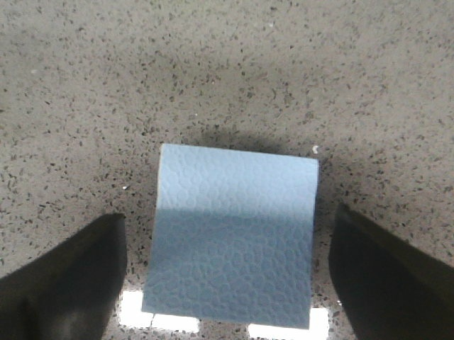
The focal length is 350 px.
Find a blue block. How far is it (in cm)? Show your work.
Location: (230, 261)
Edges: (225, 320), (242, 152)
Apparent size = √((242 − 225)² + (320 − 152)²) = 169 px
Physical size ≈ 5.9 cm
Depth = focal length × physical size ÷ apparent size = 350 × 5.9 ÷ 169 = 12.2 cm
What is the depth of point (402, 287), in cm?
7.5
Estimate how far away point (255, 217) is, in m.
0.127
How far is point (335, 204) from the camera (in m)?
0.189
